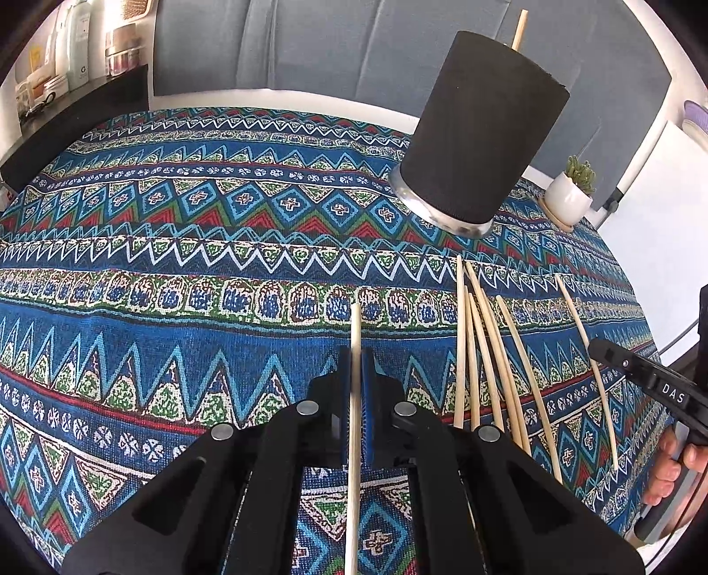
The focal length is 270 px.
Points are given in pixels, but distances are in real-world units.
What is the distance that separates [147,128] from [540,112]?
407 millimetres

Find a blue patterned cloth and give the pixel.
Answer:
(177, 248)

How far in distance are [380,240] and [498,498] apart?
167 millimetres

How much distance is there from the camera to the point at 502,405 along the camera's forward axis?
0.134m

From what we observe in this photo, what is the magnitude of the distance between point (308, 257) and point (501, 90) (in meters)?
0.176

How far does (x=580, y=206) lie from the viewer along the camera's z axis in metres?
0.300

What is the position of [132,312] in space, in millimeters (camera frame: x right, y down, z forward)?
(-117, 13, 110)

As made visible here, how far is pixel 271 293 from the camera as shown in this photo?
142 mm

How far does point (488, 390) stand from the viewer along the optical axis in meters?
0.138

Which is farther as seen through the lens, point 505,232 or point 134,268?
point 505,232

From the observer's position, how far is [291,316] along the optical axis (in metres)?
0.137

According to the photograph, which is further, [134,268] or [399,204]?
[399,204]

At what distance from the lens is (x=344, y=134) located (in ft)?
0.941

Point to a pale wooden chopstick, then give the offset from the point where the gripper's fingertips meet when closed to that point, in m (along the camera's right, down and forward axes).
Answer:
[355, 323], offset (0.002, -0.017, 0.007)

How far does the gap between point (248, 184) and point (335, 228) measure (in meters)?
0.081

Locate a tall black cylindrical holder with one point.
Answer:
(482,137)

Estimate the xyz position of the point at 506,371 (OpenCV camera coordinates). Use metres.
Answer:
(0.095, 0.051, 0.144)

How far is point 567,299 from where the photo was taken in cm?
21.9

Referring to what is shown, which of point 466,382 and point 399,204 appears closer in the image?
point 466,382

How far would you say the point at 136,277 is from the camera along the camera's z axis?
12.1 centimetres
